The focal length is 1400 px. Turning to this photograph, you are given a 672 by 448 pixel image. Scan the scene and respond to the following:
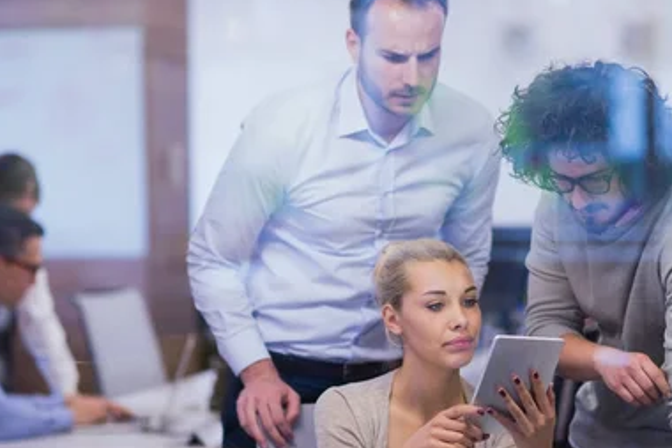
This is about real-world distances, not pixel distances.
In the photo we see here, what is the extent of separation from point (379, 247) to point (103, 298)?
2008mm

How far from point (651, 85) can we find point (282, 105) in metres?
0.97

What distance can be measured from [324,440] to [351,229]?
94 centimetres

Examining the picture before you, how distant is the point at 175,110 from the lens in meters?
4.56

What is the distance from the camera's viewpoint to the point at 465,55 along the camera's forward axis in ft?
11.9

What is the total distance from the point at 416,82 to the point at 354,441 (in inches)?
45.4

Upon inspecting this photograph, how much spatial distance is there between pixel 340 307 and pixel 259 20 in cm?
93

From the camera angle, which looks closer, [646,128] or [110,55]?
[646,128]

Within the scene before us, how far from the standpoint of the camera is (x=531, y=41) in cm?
369

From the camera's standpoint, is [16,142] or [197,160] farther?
[16,142]

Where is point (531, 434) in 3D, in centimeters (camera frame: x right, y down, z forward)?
(36, 39, 258)

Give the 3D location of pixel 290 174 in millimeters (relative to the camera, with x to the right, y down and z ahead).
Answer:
(-117, -129, 3635)

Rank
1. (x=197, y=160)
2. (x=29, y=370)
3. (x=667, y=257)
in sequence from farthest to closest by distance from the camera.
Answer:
1. (x=29, y=370)
2. (x=197, y=160)
3. (x=667, y=257)

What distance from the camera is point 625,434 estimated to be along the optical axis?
3244 millimetres

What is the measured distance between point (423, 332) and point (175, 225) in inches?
71.2

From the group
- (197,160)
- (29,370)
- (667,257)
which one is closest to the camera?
(667,257)

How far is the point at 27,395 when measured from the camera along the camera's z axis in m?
4.85

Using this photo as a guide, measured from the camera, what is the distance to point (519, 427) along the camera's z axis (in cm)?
255

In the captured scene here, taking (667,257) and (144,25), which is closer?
(667,257)

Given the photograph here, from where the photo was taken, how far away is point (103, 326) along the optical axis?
5278 mm

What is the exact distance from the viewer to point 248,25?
4052 millimetres

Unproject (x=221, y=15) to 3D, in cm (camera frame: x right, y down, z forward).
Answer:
(-33, -61, 411)

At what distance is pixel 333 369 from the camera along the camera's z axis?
3.56 m
